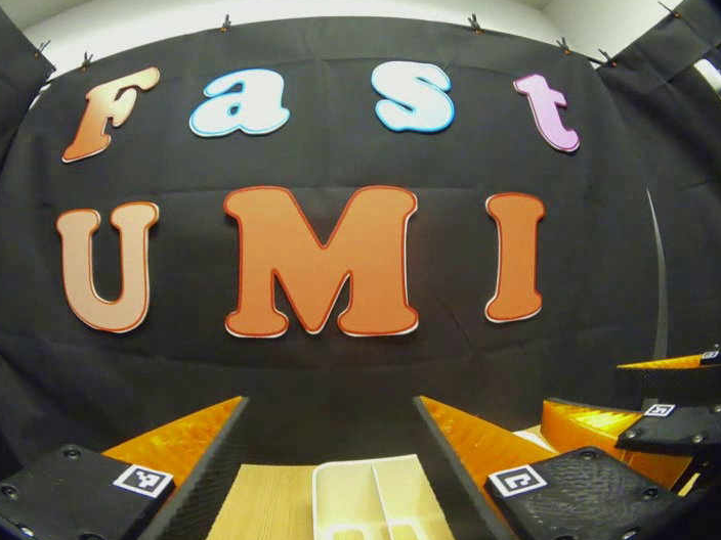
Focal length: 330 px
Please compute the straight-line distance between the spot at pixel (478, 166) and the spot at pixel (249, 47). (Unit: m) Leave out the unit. 0.540
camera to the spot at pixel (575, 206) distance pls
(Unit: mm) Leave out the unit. 577
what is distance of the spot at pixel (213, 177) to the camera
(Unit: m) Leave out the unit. 0.488
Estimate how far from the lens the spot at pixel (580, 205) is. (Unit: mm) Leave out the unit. 579
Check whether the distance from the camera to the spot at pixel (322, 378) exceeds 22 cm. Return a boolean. true
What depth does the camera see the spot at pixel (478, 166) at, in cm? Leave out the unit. 54.3
